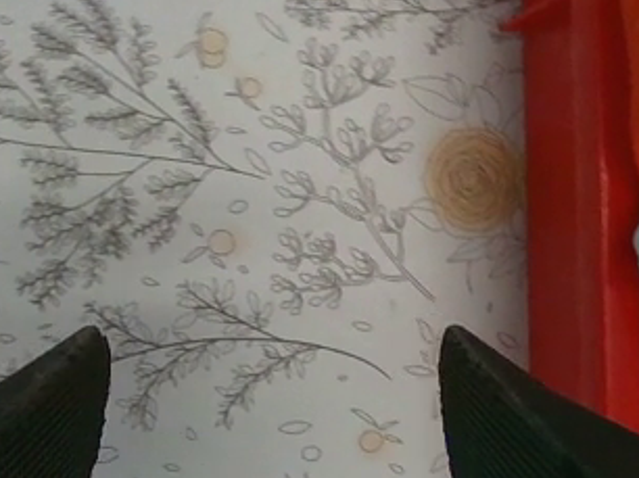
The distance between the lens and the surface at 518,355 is 312 mm.
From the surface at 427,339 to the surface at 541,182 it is 69 mm.
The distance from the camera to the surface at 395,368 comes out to 299 mm.
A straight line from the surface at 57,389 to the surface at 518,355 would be 228 mm long.
